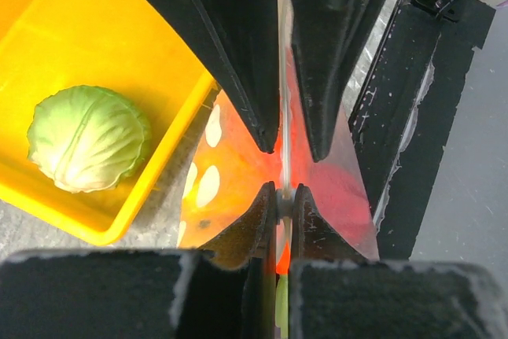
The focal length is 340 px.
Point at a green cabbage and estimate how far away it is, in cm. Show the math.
Position in the image: (88, 138)
Opposite edges: (47, 98), (127, 177)
Size in the image = sqrt((127 - 47)^2 + (177 - 98)^2) = 112 px
Actual size ≈ 9.3 cm
Depth = focal length * actual size / size in the image = 340 * 9.3 / 112 = 28.2 cm
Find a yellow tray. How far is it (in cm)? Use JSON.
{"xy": [50, 48], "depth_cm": 36.8}
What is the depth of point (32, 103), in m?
0.36
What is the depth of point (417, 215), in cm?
39.4
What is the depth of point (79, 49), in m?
0.37
